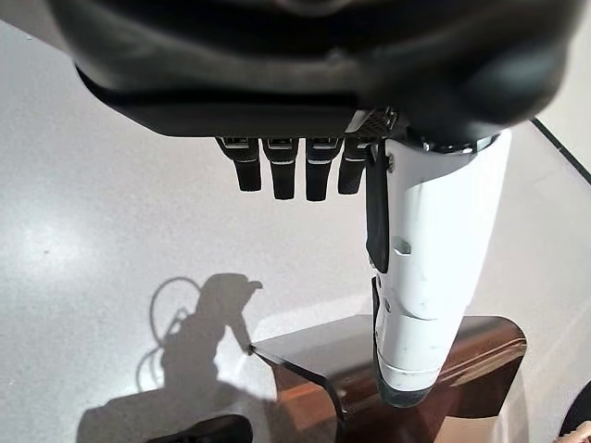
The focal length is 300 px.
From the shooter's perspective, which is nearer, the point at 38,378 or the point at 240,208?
the point at 38,378

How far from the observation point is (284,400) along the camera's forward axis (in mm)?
568

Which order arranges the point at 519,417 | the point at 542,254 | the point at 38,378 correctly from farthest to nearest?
the point at 542,254
the point at 519,417
the point at 38,378

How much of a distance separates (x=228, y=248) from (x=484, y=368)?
0.508 m

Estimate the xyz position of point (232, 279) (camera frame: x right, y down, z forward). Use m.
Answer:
(-0.134, 0.124, 0.646)

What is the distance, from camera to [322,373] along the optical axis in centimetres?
28.5

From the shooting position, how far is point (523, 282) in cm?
92.3

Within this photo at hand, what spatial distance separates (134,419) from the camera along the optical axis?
19.35 inches

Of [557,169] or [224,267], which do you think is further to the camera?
[557,169]

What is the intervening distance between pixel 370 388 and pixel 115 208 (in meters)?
0.607

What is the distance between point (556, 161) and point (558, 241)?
1.614ft

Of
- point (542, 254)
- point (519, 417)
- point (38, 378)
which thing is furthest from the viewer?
point (542, 254)

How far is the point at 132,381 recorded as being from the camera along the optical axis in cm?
51.3

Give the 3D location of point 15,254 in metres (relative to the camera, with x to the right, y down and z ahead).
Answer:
(-0.501, 0.059, 0.546)

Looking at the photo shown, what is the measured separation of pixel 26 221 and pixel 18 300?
15.2cm

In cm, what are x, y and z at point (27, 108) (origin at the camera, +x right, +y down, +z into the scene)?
(-59.7, -25.1, 67.4)

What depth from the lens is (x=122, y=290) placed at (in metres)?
0.571

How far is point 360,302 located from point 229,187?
426 mm

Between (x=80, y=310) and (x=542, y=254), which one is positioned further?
(x=542, y=254)

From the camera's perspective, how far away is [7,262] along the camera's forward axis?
537mm

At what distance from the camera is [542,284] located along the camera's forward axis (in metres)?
0.946

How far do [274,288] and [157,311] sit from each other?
0.234 m

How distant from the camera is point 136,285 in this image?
58.2 cm
